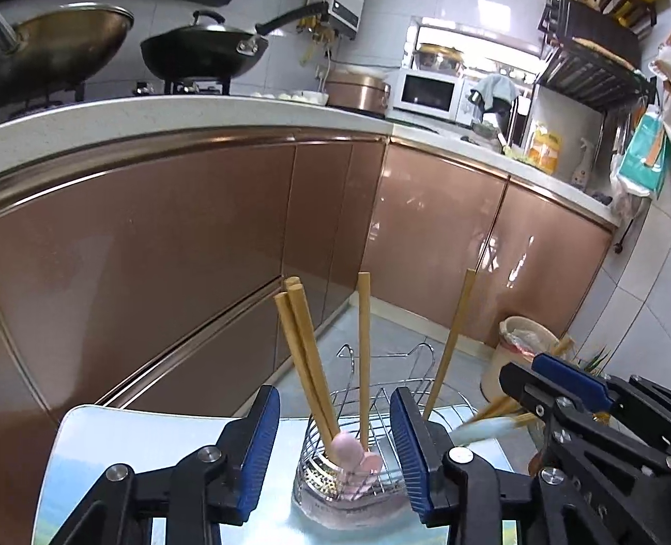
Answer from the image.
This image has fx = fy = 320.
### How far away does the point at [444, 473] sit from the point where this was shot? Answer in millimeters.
69

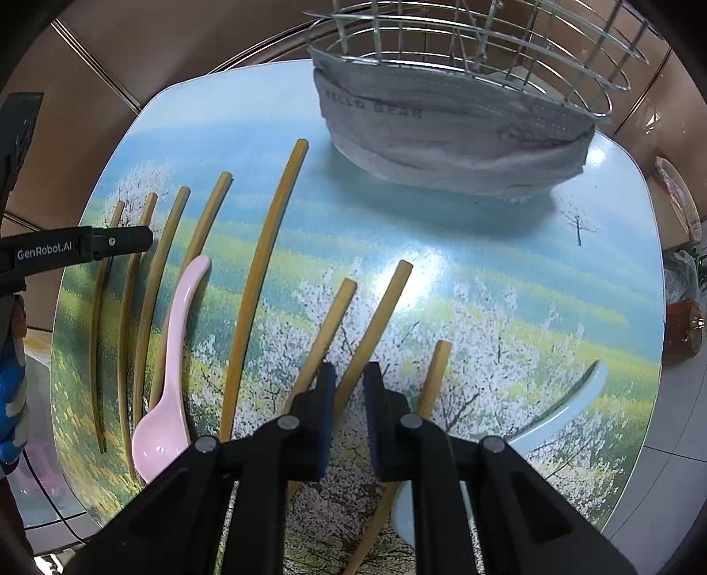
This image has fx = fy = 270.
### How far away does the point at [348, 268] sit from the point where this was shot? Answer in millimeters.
138

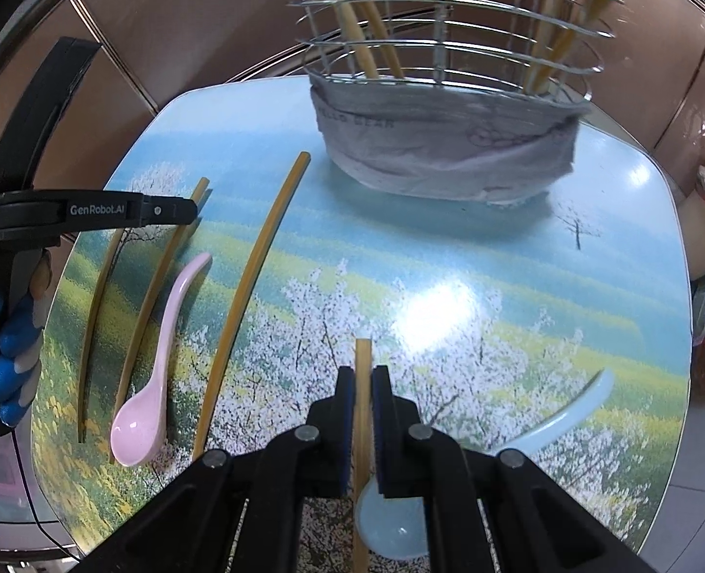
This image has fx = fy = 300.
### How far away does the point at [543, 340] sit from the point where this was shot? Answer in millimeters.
130

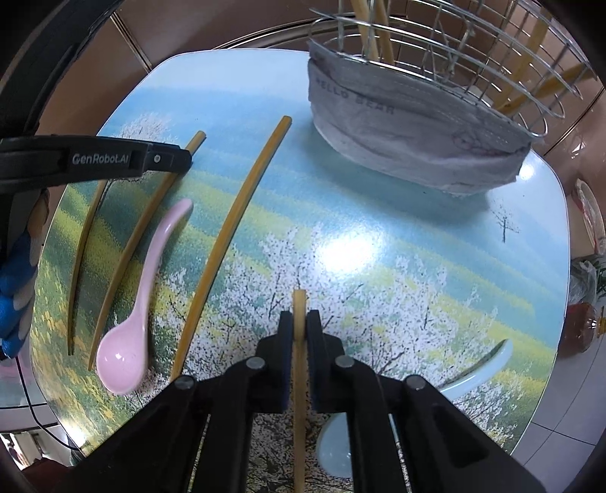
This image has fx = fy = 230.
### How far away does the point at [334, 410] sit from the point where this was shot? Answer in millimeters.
70

